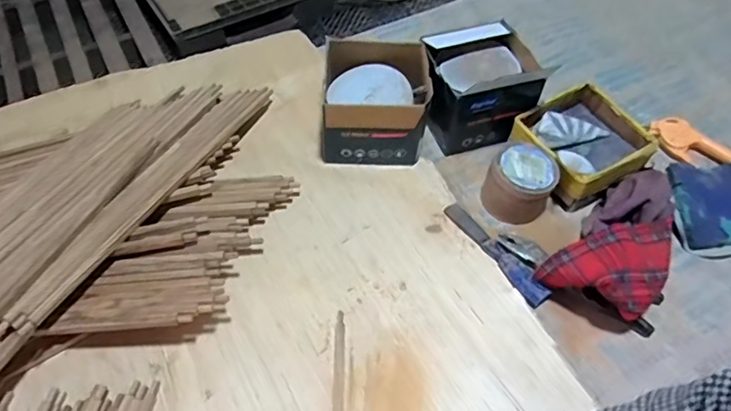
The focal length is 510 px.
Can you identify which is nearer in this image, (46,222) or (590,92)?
(46,222)

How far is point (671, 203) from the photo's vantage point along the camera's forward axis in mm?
636

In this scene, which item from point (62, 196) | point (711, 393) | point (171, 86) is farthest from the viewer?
point (171, 86)

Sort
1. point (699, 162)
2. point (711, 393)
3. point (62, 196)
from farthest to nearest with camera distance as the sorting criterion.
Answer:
point (699, 162) > point (62, 196) > point (711, 393)

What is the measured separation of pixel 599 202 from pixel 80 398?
2.143ft

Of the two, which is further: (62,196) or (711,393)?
(62,196)

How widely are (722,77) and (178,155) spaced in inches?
31.86

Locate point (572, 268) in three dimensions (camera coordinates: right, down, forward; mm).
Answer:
(222, 68, 549)

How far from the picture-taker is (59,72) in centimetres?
166.4

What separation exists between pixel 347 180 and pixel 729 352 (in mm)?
484

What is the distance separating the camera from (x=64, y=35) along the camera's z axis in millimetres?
1761

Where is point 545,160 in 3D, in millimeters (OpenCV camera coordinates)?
(224, -56, 638)

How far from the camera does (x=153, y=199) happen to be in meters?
0.614

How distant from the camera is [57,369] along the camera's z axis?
0.549 m

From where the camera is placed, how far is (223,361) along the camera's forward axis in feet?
1.825

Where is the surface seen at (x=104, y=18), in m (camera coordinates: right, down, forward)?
(-0.929, -0.666, 1.819)

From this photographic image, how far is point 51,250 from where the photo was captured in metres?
0.559

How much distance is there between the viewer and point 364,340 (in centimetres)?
56.9

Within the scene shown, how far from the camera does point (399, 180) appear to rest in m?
0.697

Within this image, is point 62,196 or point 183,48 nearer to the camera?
point 62,196

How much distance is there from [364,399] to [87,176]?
1.377 ft

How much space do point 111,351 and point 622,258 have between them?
561 mm

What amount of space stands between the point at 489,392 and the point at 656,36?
25.96 inches
